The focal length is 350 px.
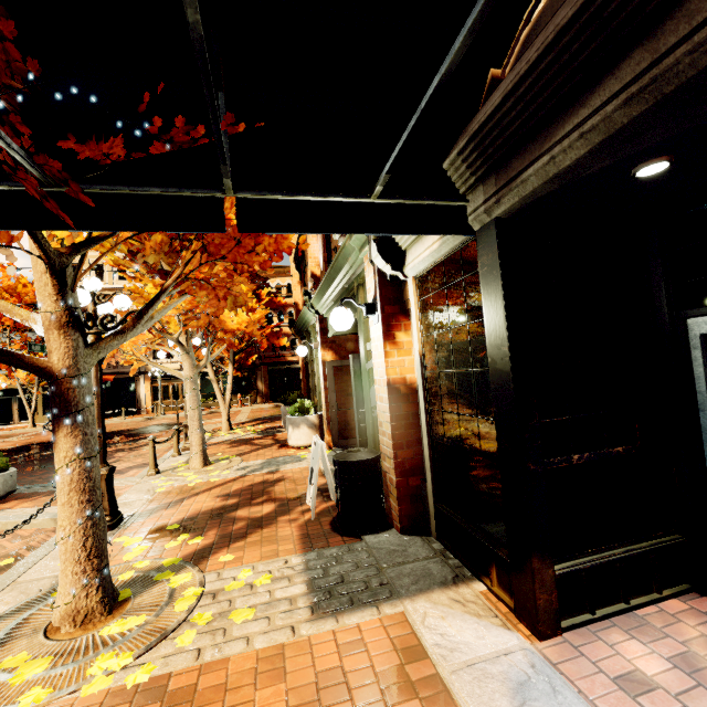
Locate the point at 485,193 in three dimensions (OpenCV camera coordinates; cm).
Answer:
(96, -117, 258)

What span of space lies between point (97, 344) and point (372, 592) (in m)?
3.36

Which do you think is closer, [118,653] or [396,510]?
[118,653]

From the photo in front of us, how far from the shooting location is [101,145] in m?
2.09

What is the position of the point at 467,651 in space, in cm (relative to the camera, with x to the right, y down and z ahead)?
(78, 202, 240)

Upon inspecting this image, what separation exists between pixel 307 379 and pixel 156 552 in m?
9.68

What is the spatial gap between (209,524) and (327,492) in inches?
73.2

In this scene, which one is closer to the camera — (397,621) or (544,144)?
(544,144)

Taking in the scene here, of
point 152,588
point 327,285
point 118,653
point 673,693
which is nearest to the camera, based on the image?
point 673,693

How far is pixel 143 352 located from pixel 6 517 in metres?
4.10

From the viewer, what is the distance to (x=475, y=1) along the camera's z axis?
7.18ft

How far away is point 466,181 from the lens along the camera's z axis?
2.71 metres

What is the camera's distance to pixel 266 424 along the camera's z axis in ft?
50.0

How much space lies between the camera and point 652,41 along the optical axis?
4.79 feet

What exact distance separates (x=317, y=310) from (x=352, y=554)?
6351 mm

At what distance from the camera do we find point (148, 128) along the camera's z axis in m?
2.11

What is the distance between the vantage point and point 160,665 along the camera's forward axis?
2.50 m

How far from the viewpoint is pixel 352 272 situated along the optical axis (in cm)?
567

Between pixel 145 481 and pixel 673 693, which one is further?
pixel 145 481

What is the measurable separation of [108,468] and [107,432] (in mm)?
16542

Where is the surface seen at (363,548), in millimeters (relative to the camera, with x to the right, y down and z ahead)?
(116, 2157, 3910)

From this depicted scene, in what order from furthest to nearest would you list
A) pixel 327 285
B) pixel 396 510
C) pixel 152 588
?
pixel 327 285, pixel 396 510, pixel 152 588

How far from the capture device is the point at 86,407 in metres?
3.14
